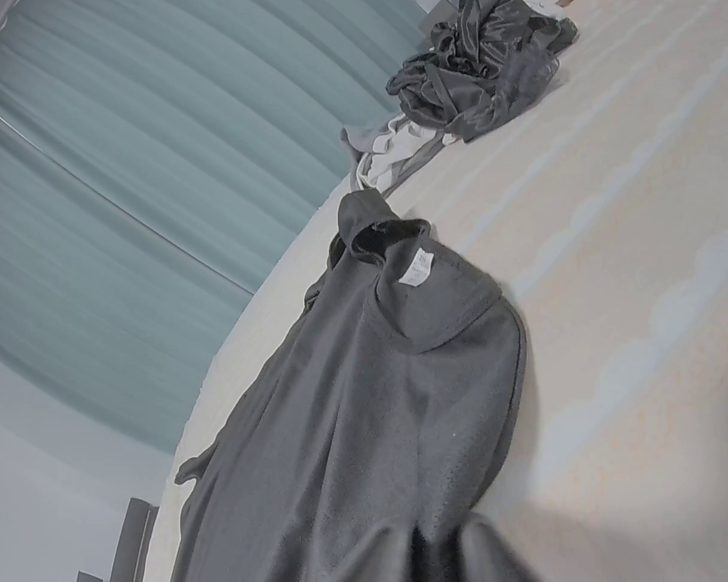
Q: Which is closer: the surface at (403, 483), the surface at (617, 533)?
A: surface at (617, 533)
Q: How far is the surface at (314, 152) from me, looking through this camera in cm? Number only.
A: 154.3
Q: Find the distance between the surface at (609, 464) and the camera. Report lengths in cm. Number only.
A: 6.5
